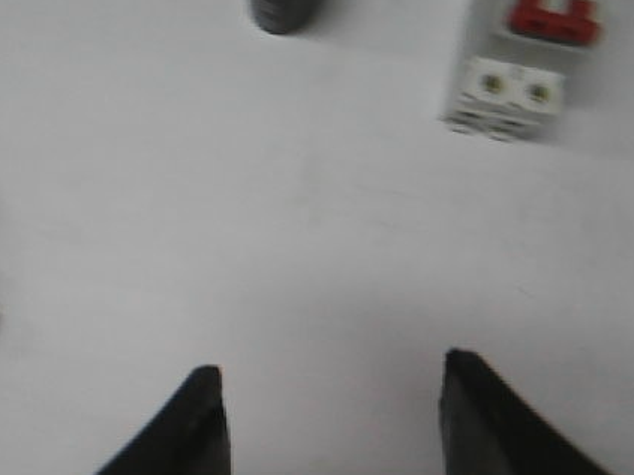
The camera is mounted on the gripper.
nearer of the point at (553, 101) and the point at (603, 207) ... point at (553, 101)
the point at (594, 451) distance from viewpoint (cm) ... 30.3
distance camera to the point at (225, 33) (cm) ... 31.3
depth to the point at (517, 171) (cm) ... 31.4
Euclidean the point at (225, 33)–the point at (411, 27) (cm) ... 8.0
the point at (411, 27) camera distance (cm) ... 31.7
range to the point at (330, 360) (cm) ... 30.1
